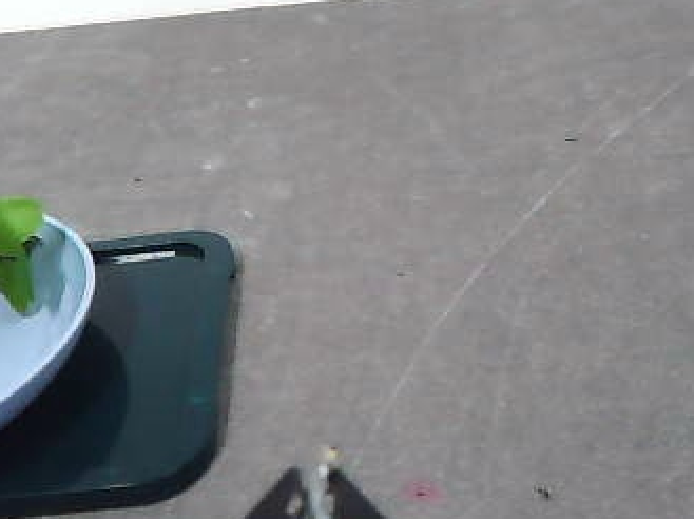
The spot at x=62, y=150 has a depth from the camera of 21.2 inches.
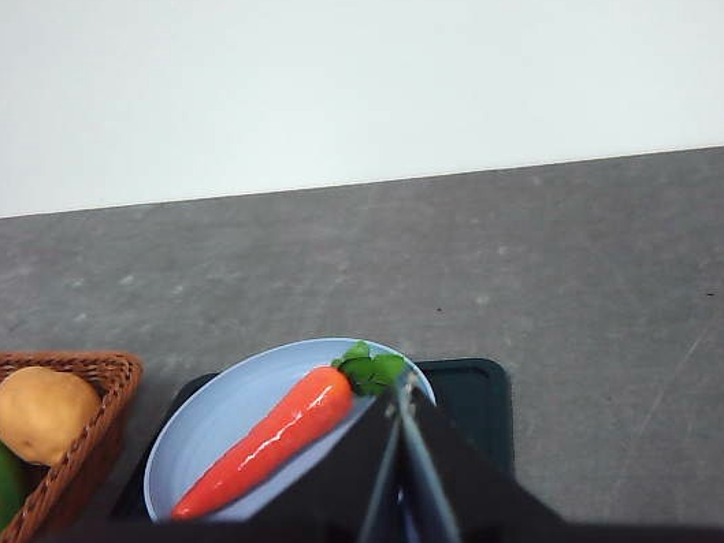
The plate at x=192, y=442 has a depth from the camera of 17.8 inches.
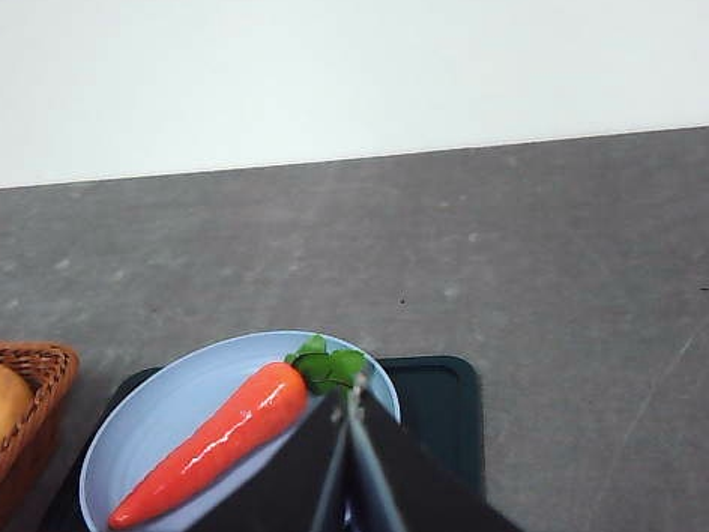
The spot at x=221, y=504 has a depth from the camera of 3.4 inches.
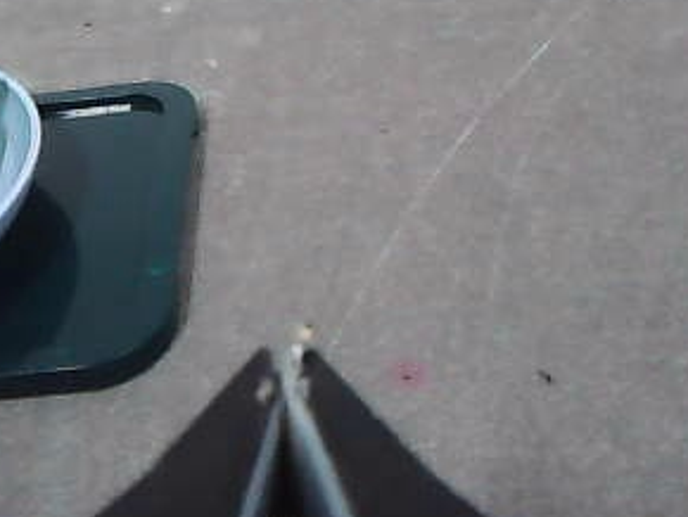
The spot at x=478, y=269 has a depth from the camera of 13.0 inches.
